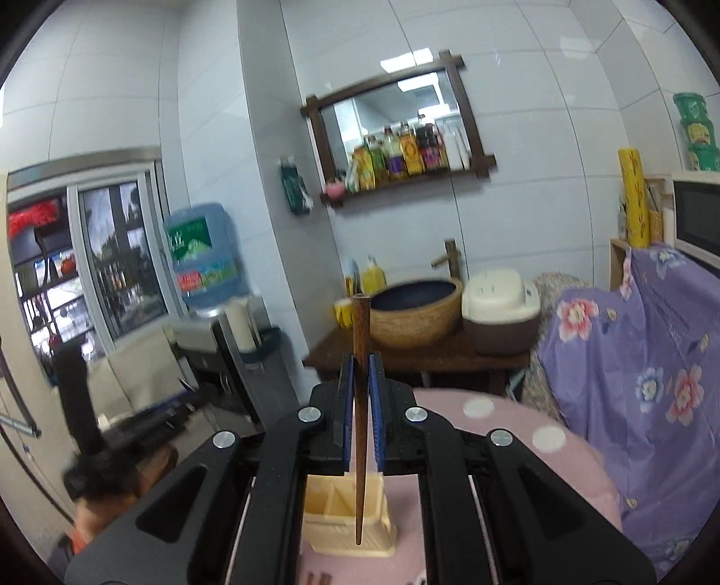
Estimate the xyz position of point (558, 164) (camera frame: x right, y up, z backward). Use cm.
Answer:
(78.8, 50.2, -80.8)

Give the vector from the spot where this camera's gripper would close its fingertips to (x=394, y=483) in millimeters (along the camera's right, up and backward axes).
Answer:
(61, -314, -283)

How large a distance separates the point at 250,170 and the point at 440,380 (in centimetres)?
101.1

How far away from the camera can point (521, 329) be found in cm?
63.2

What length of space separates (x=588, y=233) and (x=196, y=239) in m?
1.523

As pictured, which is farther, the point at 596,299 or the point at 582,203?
the point at 582,203

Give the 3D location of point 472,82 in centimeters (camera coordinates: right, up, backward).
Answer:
(45.5, 84.9, -82.4)

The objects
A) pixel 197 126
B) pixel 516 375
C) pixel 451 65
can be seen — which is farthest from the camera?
pixel 197 126

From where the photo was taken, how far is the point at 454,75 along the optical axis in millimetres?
815

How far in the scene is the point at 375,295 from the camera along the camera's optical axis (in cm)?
108.2

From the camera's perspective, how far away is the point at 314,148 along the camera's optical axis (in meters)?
1.189

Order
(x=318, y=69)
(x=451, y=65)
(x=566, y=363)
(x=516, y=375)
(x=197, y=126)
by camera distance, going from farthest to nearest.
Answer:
(x=318, y=69) > (x=197, y=126) > (x=451, y=65) > (x=516, y=375) > (x=566, y=363)

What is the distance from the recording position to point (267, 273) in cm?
101.7

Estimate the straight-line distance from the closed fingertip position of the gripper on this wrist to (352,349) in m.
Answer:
0.883

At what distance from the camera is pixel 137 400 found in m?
0.768

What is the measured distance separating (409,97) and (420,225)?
57.6 cm

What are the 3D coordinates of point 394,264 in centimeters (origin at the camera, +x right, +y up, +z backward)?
(15.3, 11.5, -123.4)

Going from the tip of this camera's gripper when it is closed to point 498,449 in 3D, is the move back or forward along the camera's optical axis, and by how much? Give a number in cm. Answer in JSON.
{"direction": "back", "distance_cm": 7.1}

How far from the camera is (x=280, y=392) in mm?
1101

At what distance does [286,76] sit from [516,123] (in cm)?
107.1

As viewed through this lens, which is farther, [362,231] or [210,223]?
[362,231]

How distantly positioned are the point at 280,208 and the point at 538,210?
3.342 ft

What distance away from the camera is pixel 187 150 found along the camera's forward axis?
1.007m

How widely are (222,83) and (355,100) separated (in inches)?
23.90

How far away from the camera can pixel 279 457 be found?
0.191ft

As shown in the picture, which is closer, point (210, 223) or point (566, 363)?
point (566, 363)

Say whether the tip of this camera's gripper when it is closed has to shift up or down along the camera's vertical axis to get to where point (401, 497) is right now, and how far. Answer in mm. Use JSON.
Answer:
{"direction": "down", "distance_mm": 322}
